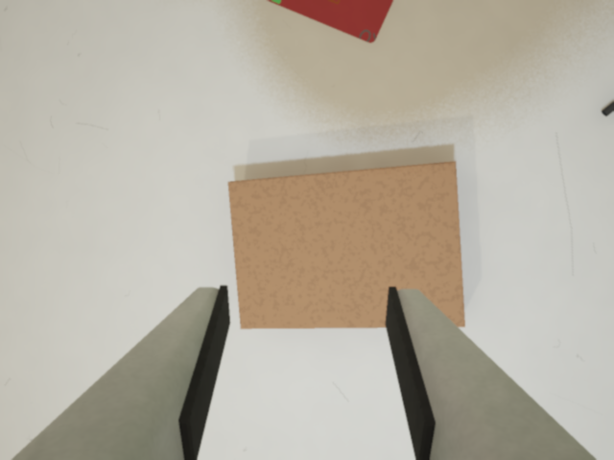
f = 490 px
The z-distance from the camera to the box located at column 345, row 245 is 28.5 cm.
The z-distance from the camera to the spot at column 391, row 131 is 30.0 cm.
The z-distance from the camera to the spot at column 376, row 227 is 28.0 cm.
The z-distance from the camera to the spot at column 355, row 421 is 32.1 cm.
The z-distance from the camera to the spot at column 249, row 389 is 33.8 cm.
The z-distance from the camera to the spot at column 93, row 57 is 34.7 cm.
